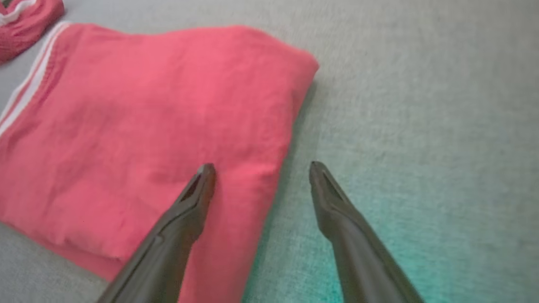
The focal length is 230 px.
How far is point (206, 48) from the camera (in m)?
0.122
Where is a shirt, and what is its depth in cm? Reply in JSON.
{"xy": [144, 118], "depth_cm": 11.2}
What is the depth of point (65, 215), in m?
0.117
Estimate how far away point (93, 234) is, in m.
0.108
